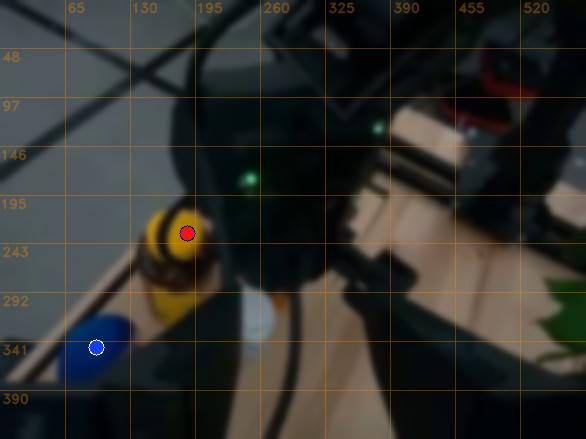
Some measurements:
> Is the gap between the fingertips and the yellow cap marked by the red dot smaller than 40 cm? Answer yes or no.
yes
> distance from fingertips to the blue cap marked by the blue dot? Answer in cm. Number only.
27.8
